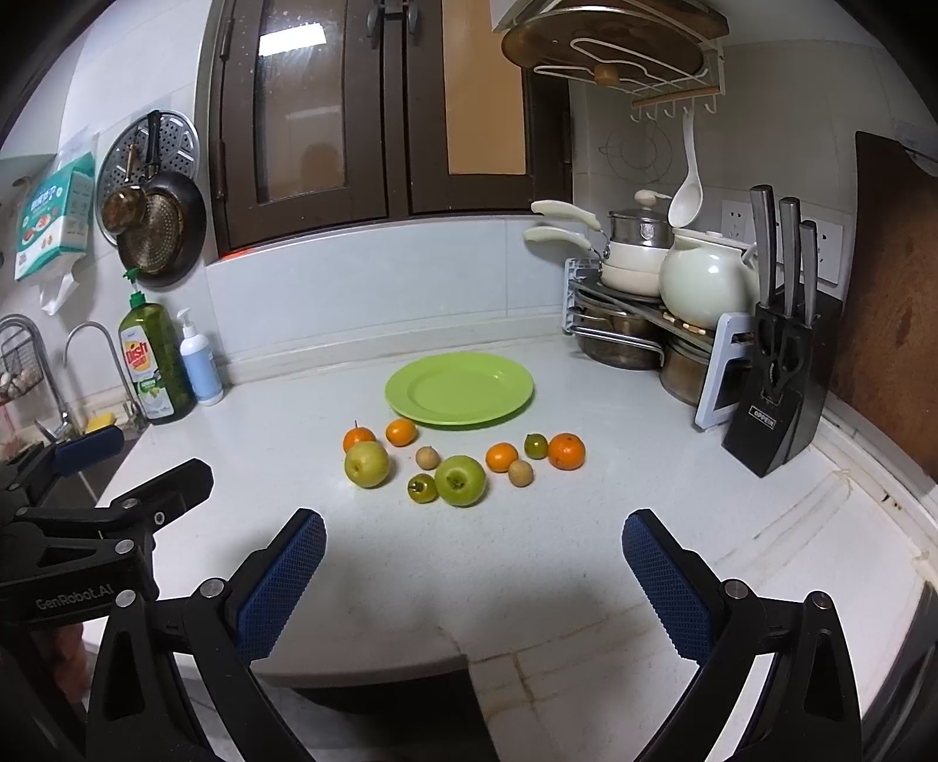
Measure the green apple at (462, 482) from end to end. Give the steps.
Physical size ≈ 5.0 cm
Endpoints: (442, 462), (479, 498)
Size in pixels = √((479 − 442)² + (498 − 462)²) = 52 px
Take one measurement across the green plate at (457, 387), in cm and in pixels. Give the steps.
Physical size ≈ 21.8 cm
Endpoints: (385, 392), (533, 385)
Size in pixels = √((533 − 385)² + (392 − 385)²) = 148 px
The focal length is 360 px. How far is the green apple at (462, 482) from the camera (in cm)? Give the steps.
Depth = focal length × physical size ÷ size in pixels = 360 × 5.0 ÷ 52 = 34.6 cm
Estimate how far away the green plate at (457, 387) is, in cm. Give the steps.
Depth = focal length × physical size ÷ size in pixels = 360 × 21.8 ÷ 148 = 53.0 cm
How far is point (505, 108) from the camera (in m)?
0.575
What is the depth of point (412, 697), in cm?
19.2
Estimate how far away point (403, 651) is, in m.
0.216
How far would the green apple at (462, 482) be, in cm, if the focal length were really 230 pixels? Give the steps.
Depth = focal length × physical size ÷ size in pixels = 230 × 5.0 ÷ 52 = 22.1 cm
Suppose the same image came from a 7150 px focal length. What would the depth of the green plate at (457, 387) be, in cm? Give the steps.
Depth = focal length × physical size ÷ size in pixels = 7150 × 21.8 ÷ 148 = 1053.2 cm
